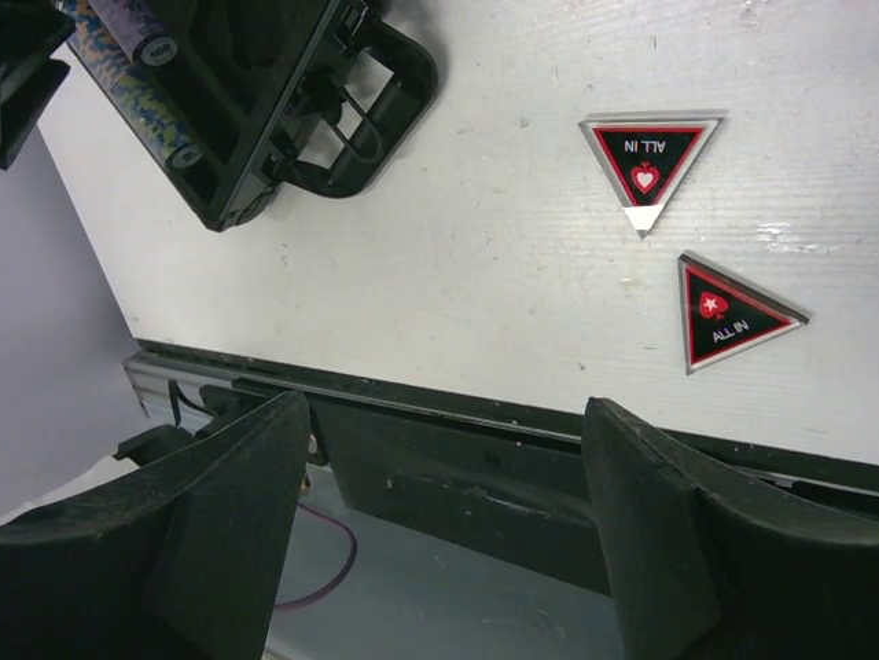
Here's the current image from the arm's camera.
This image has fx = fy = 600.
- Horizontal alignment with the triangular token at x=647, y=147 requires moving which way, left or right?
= right
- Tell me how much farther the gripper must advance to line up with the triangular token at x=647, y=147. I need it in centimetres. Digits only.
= 18.2
